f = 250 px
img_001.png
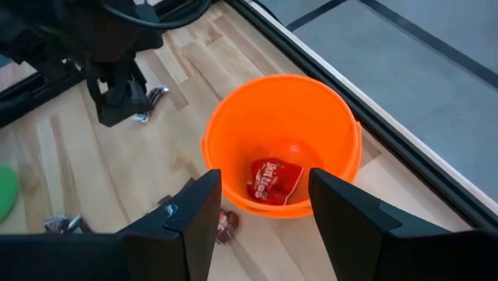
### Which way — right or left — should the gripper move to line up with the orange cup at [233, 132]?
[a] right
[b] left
[b]

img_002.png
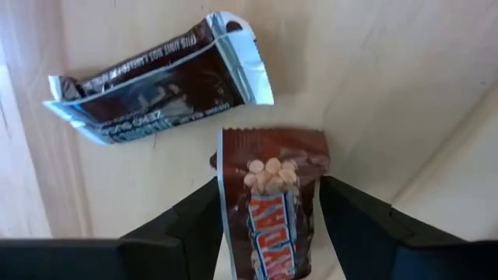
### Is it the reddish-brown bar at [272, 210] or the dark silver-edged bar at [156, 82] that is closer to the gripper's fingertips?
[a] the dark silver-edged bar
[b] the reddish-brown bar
[b]

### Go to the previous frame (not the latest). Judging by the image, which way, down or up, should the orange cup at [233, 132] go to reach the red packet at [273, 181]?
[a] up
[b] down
[b]

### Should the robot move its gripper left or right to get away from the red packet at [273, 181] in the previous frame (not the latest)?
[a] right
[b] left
[b]

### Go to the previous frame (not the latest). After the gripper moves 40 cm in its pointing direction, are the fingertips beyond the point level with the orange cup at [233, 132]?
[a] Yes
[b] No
[a]

